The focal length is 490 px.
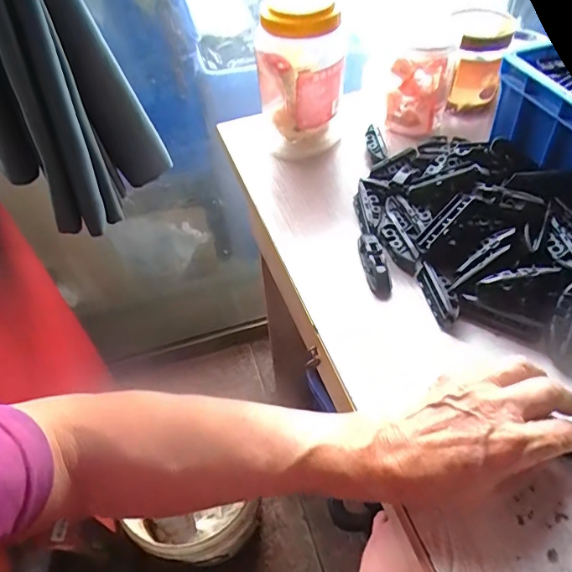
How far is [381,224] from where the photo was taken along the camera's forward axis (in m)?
0.499

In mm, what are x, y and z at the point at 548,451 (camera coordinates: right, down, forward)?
(163, 103, 303)

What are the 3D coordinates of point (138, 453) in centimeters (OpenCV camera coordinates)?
(-9.6, 10.9, 31.8)

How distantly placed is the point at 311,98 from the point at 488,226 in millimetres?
235

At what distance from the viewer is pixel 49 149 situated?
1.765 feet

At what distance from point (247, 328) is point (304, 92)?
868mm

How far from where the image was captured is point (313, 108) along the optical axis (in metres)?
0.550

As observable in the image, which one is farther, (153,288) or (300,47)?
(153,288)

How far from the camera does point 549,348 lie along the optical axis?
40.7cm

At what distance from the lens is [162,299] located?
1429 millimetres

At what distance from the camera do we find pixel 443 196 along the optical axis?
1.616 ft

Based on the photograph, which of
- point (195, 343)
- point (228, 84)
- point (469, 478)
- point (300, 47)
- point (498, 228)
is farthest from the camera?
point (195, 343)

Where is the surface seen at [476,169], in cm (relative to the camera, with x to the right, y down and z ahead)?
(18.7, -11.4, 47.6)

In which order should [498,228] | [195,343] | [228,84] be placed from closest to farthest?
[498,228] → [228,84] → [195,343]

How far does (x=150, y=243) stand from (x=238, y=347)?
1.201ft

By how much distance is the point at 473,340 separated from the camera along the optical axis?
42.7cm

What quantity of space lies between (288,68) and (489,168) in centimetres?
23.0

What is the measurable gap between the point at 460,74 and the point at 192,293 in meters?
0.996

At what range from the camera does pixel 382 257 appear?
1.529ft

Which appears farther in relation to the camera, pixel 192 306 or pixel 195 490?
pixel 192 306

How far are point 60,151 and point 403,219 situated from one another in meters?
0.374

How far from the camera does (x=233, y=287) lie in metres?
1.414

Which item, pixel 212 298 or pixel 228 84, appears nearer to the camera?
pixel 228 84
